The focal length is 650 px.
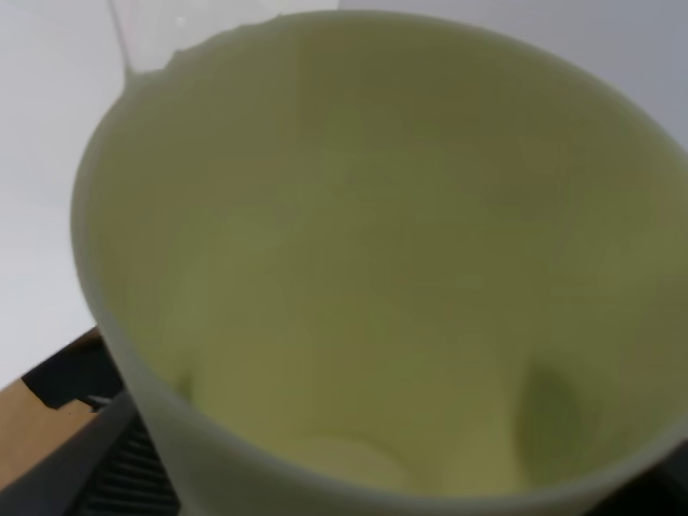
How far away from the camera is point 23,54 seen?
0.229m

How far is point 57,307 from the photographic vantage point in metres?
0.304

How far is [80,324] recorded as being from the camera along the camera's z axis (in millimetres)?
325

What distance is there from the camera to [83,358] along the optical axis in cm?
33.9

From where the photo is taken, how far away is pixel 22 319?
0.289m

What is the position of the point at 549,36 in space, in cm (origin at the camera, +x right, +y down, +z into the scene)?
(12.0, -13.1, 37.8)

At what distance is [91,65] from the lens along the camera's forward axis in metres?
0.254

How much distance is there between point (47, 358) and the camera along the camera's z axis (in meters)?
0.322

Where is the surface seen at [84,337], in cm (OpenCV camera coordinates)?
(-13.1, 3.8, 33.3)

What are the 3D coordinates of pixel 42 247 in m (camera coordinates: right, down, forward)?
(-0.126, -0.006, 0.275)

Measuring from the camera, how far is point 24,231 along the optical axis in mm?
263

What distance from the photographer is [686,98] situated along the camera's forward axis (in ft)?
1.165

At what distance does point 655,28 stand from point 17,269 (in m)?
0.331
